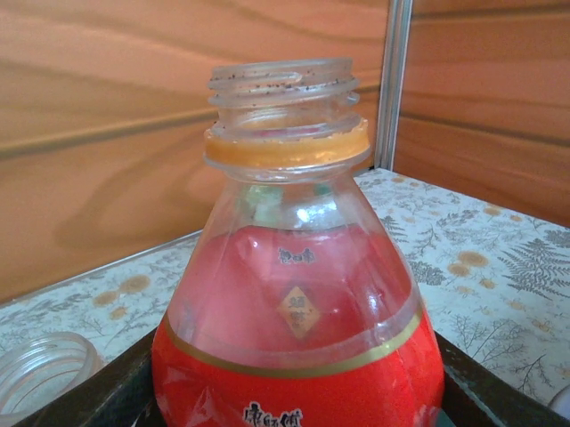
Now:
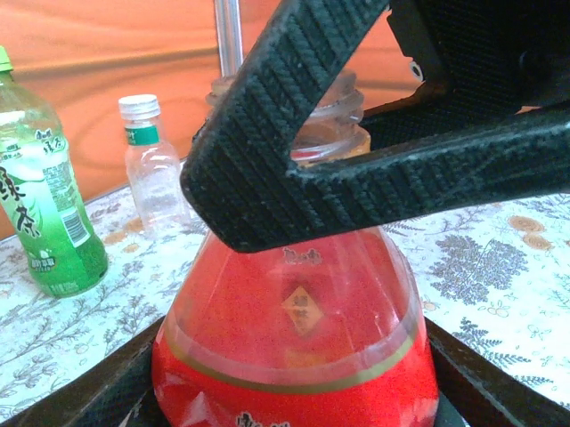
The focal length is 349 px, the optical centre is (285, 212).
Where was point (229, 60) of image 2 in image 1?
[388, 97]
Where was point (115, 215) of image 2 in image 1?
hidden
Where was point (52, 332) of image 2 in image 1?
hidden
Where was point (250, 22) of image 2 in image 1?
[415, 66]
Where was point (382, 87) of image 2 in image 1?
[545, 142]
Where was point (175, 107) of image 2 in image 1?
hidden
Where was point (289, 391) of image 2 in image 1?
moved
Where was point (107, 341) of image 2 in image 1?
hidden
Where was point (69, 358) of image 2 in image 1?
hidden
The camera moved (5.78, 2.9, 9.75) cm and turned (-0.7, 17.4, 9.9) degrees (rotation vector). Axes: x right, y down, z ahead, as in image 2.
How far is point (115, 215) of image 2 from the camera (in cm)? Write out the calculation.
Same point in image 1: hidden, so can't triangulate
Depth by eye ≈ 48.1 cm
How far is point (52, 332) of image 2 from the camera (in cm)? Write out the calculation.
Same point in image 1: hidden, so can't triangulate
Depth by eye ≈ 29.7 cm
